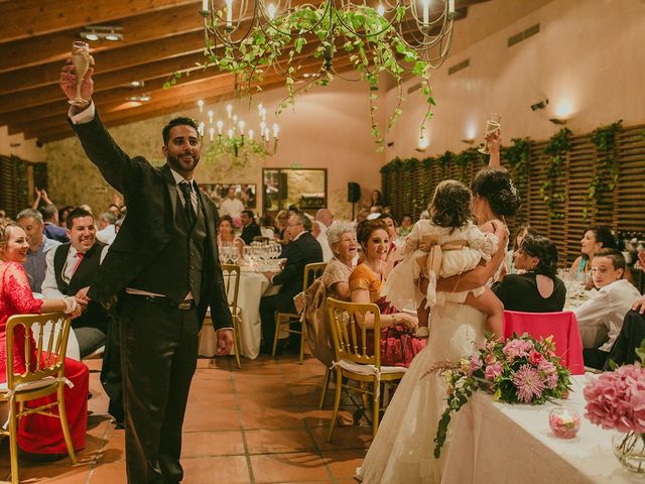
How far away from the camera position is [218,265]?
2.85 meters

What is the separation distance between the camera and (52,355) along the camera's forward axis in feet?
12.5

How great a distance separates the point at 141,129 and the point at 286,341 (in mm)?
10831

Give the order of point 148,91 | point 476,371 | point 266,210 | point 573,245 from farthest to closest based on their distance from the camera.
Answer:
1. point 266,210
2. point 148,91
3. point 573,245
4. point 476,371

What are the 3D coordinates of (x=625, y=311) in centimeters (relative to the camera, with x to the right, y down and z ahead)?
(201, 46, 408)

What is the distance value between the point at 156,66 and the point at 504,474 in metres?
9.98

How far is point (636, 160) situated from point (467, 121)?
497 cm

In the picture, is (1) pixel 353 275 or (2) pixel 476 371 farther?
(1) pixel 353 275

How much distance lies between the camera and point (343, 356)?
12.8ft

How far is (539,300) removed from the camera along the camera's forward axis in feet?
12.0

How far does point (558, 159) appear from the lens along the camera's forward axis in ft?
26.5

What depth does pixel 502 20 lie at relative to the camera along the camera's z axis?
33.3 ft

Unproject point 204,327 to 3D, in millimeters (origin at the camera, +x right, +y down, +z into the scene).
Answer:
(-1153, 829, 5984)

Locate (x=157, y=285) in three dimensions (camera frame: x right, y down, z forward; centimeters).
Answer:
(-69, 18, 256)

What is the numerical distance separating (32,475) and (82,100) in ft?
7.84

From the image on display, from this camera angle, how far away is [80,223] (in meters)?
4.29

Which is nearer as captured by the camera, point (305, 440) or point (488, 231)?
point (488, 231)

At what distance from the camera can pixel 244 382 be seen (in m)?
5.30

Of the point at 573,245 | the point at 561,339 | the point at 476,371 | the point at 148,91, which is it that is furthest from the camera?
the point at 148,91

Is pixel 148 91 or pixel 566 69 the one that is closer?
pixel 566 69

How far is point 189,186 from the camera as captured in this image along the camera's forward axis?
2.71 m

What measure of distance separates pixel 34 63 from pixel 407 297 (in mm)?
6740

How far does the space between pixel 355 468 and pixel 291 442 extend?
1.80 feet
